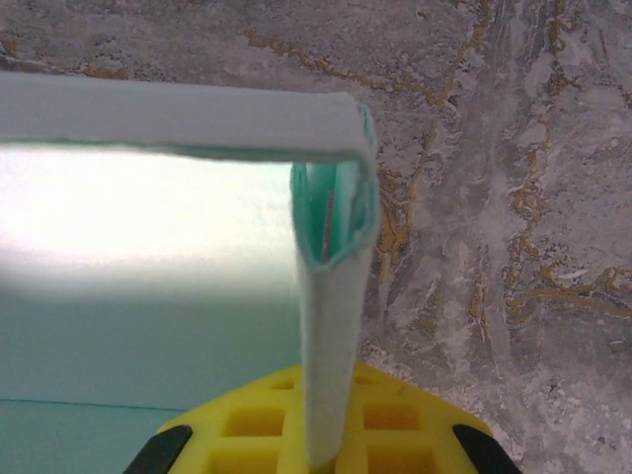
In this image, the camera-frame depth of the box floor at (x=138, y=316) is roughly 11.6 cm.
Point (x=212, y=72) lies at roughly 13.4 cm from the camera.
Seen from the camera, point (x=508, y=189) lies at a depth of 13.2 cm.
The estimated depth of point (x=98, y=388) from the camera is 11.7 cm.
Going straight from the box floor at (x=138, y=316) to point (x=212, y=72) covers 8.5 cm.
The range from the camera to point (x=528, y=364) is 12.6 cm.
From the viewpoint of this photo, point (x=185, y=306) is 11.6 cm away.
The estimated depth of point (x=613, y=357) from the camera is 12.7 cm.
